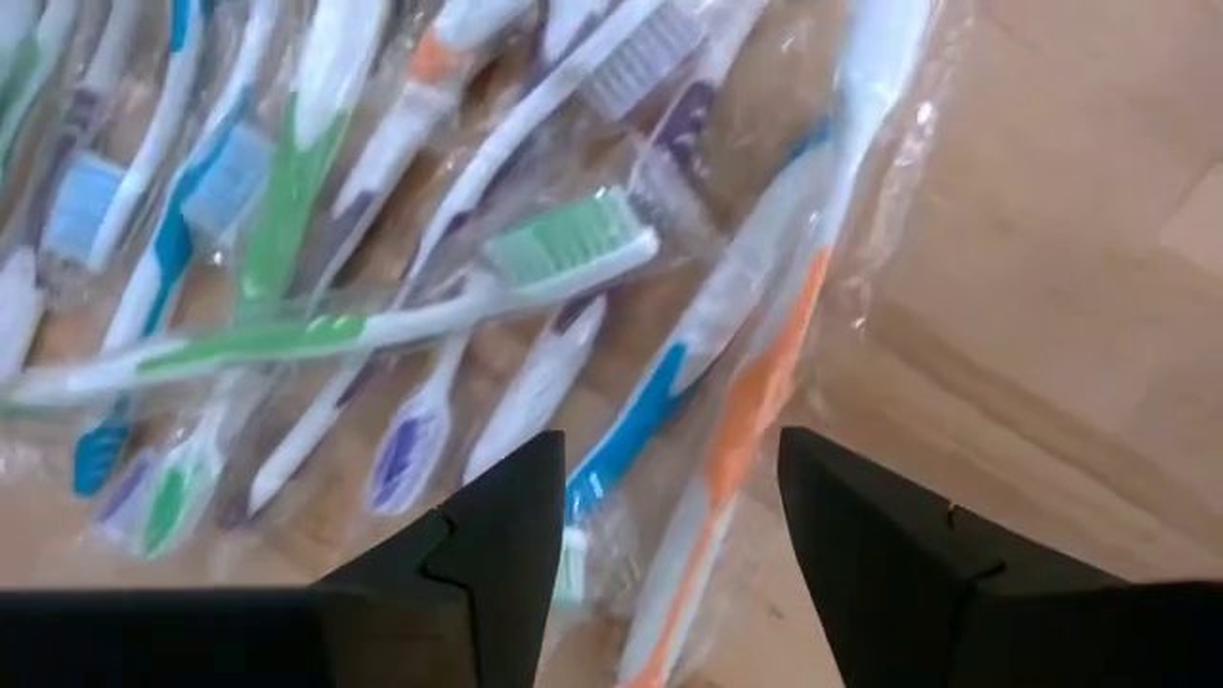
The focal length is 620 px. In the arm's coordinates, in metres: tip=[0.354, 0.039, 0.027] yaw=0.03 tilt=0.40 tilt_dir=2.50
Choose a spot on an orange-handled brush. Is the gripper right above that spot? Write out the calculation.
Orange-handled brush: pixel (736, 450)
Spot straight below the gripper: (715, 410)
Offset right in the picture ≈ 0.005 m
Offset up in the picture ≈ -0.008 m
Picture right, in the arm's axes = (cos(yaw), sin(yaw)) = (cos(0.03), sin(0.03)) = (1.000, 0.030)
Picture up, in the arm's axes = (-sin(yaw), cos(yaw)) = (-0.030, 1.000)
Move = offset right × picture right + offset up × picture up = 0.005 × (1.000, 0.030) + (-0.008) × (-0.030, 1.000) = (0.005, -0.008) m
Target = tip + move = (0.354, 0.039) + (0.005, -0.008) = (0.359, 0.031) m
Distance to move = √(0.005² + (-0.008)²) = 0.009 m
Lined up (within 0.02 m)? 0.009 < 0.02, so yes
